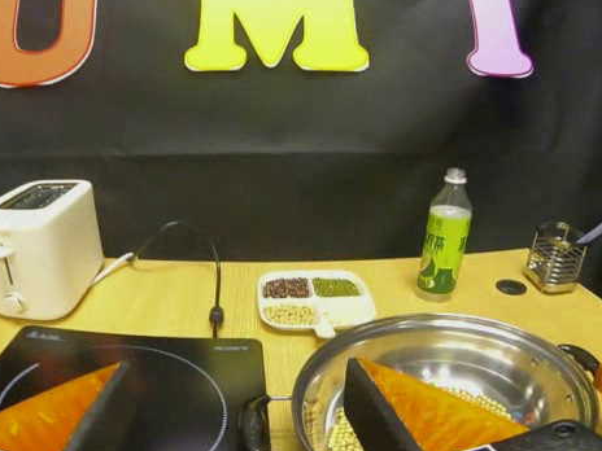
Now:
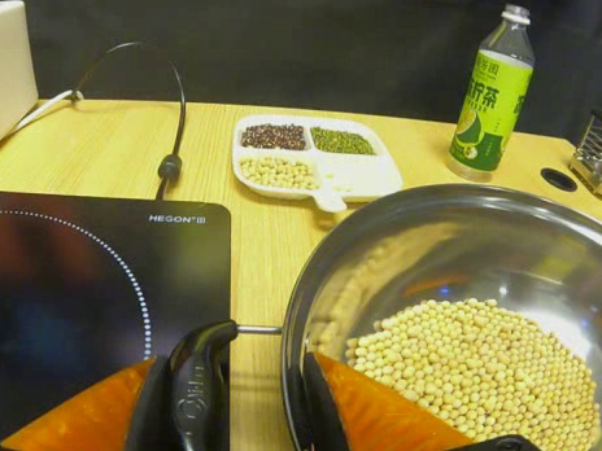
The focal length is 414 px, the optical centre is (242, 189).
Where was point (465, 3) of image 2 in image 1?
[431, 152]
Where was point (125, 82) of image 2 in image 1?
[166, 240]
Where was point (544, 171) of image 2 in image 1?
[498, 282]
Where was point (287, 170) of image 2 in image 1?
[296, 312]
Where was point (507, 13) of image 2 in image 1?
[449, 177]
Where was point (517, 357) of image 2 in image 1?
hidden
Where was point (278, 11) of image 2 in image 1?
[283, 179]
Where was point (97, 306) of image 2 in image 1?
[197, 399]
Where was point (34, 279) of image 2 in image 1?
[154, 387]
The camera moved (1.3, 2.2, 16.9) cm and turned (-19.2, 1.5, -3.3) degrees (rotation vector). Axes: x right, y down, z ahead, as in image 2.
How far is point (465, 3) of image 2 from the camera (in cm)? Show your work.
In image 1: (431, 152)
Lens distortion: too large to triangulate
Estimated depth ≈ 50.1 cm
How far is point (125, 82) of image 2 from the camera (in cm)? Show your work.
In image 1: (166, 240)
Lens distortion: too large to triangulate
Estimated depth ≈ 56.9 cm
